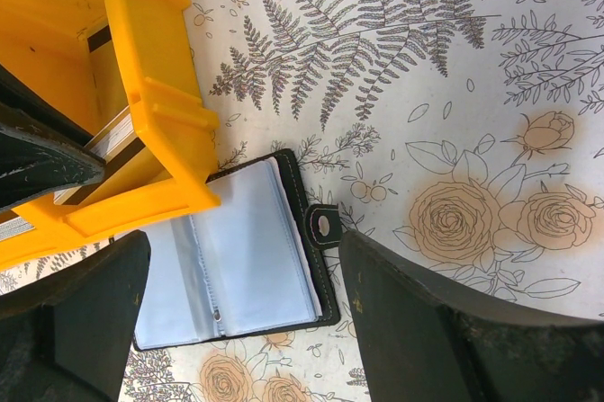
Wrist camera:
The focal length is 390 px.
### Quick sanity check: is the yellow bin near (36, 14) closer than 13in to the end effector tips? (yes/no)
yes

